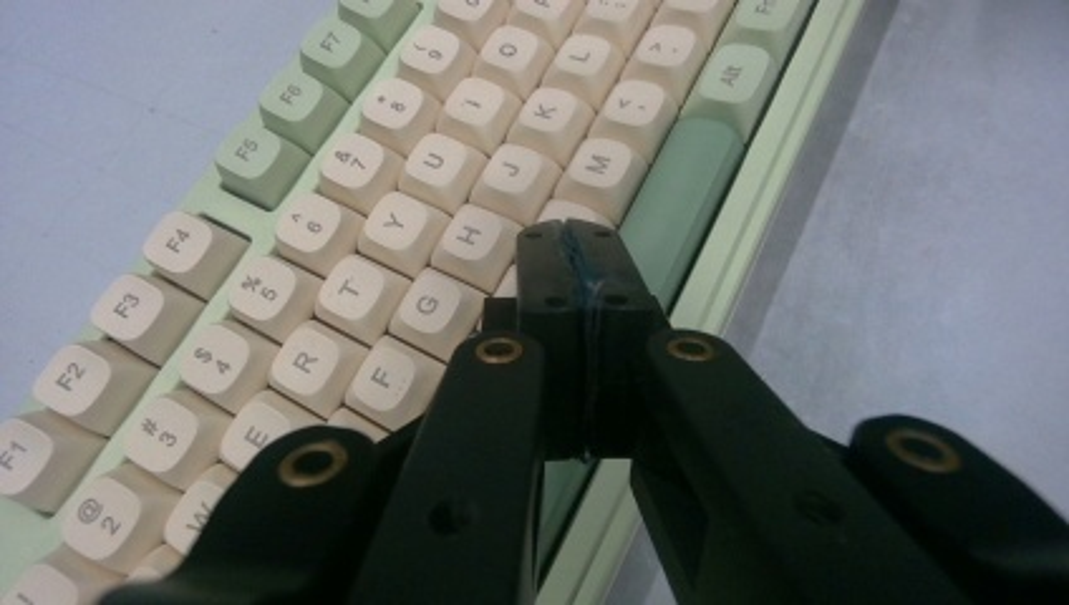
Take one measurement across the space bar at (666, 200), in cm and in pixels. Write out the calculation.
Real size ≈ 1.6 cm
Edges: (643, 189), (709, 222)
Size in the image = √((709 - 643)² + (222 - 189)²) = 74 px
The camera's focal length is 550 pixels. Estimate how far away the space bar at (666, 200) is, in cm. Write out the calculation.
Distance = focal length · real size / size in the image = 550 · 1.6 / 74 = 11.9 cm
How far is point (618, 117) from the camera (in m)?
0.132
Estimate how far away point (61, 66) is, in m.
0.234
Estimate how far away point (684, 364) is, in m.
0.075
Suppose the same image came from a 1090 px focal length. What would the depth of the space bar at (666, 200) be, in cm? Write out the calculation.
Distance = focal length · real size / size in the image = 1090 · 1.6 / 74 = 23.6 cm
